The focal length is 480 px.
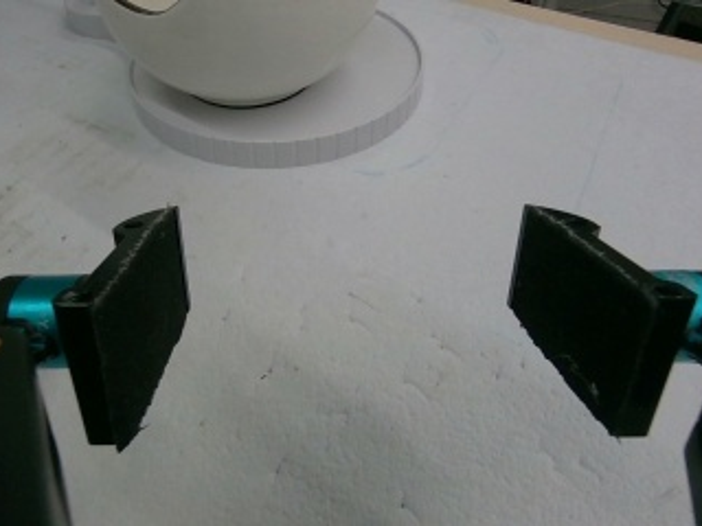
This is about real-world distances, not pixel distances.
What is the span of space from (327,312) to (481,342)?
0.056 meters

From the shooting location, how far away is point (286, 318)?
17.5 centimetres

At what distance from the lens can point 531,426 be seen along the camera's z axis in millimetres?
155

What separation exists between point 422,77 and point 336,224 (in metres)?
0.111

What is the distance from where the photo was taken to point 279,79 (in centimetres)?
20.8

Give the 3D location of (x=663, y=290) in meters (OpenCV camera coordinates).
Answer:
(0.048, 0.004, 0.077)

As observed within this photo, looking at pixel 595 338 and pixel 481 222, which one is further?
pixel 481 222

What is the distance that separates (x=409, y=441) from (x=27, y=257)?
0.166 metres

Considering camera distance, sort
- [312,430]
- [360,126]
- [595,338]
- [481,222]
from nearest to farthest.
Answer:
[595,338] < [312,430] < [481,222] < [360,126]

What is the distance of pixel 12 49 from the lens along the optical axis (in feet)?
0.953

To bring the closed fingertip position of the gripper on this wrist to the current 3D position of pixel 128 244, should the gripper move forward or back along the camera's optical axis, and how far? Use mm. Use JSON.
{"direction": "back", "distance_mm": 26}

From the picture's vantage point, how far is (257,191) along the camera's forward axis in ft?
0.711

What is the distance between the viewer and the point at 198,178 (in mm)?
221

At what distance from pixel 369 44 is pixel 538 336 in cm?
22.7

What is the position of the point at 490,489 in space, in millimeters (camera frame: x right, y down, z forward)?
(40, 66, 142)

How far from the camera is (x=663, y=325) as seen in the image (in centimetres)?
7.5

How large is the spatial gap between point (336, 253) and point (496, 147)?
0.107 meters

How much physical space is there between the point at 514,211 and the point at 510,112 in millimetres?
78

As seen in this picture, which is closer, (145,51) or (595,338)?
(595,338)

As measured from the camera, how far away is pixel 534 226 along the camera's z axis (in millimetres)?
105

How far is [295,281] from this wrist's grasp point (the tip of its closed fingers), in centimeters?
7.6

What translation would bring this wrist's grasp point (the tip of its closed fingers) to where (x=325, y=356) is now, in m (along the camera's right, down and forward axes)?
(-0.008, 0.026, 0.053)

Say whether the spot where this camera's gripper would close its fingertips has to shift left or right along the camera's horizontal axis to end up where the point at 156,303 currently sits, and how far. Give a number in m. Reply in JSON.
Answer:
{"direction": "left", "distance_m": 0.037}

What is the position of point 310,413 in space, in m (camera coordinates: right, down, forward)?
(-0.013, 0.048, 0.153)

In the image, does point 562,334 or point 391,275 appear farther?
point 391,275

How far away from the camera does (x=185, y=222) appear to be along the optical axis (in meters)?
0.202

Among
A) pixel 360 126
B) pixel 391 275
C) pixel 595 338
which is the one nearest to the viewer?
pixel 595 338
